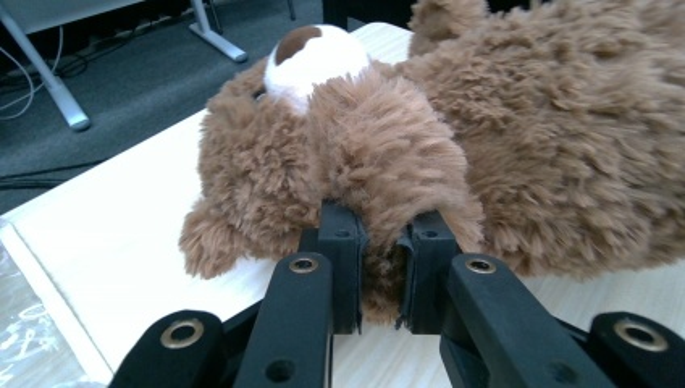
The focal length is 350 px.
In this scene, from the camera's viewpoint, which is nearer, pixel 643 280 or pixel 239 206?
pixel 239 206

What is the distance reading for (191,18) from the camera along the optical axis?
2.093 m

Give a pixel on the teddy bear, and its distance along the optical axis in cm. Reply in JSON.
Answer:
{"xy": [388, 162], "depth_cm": 9.5}

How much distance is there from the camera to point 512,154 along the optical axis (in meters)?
0.135

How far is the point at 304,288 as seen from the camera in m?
0.066

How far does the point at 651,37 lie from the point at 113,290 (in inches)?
13.27

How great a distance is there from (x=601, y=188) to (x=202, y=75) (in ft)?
5.952

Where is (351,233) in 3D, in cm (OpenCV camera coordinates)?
(0.2, 0.9, 8.4)

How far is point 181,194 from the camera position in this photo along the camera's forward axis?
32.3cm

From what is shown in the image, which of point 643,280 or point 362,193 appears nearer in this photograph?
point 362,193

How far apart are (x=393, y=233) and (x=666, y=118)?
0.352ft

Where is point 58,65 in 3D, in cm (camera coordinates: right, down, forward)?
(-141.2, -64.2, 173.5)

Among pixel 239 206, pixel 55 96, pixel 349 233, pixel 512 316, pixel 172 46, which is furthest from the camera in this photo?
pixel 172 46

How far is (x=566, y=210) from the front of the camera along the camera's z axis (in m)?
0.115

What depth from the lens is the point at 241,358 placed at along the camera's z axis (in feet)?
0.213

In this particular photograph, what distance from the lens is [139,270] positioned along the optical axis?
272mm

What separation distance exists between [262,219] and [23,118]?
73.89 inches

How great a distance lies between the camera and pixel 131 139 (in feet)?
4.454
